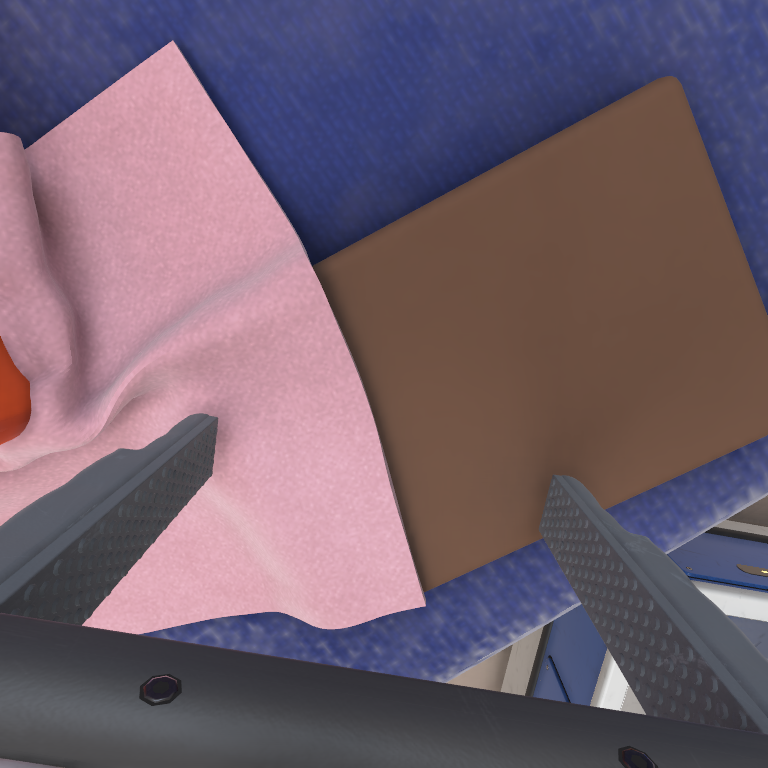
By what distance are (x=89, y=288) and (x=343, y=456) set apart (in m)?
0.131

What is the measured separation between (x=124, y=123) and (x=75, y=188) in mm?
35

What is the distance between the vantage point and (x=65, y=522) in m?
0.112

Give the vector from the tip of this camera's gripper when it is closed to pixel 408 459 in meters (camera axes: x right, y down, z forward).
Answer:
(0.011, -0.003, 0.018)

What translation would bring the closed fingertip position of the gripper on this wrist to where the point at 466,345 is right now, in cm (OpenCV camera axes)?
(3.4, -5.0, 0.8)

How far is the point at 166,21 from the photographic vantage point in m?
0.215

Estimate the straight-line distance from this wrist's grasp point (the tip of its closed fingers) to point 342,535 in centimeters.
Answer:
4.0

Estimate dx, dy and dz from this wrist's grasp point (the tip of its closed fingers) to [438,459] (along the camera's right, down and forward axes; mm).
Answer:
(24, -3, 18)

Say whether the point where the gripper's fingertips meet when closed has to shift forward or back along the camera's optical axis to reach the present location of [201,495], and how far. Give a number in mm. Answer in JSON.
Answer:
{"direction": "forward", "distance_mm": 38}

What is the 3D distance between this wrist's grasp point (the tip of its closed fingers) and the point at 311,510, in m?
0.039

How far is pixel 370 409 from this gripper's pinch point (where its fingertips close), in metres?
0.027

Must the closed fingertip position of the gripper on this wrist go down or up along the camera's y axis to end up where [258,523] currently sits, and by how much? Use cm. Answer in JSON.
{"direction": "down", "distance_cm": 2.5}

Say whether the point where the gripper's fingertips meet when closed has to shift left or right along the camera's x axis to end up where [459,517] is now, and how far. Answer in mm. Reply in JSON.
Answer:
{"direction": "right", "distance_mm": 33}

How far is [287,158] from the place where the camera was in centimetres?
22.6

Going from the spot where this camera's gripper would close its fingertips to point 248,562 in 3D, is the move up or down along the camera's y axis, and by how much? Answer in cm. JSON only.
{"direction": "down", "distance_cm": 5.1}

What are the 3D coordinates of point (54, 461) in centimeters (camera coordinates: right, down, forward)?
(-14.5, 3.4, 23.5)

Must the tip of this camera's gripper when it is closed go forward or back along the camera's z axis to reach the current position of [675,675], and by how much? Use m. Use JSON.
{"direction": "back", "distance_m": 0.091}

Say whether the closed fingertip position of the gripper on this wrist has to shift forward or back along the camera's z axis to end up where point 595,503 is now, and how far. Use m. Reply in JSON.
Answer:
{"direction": "back", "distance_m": 0.024}

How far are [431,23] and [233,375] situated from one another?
6.40 inches

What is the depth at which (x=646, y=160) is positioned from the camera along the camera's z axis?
0.651ft
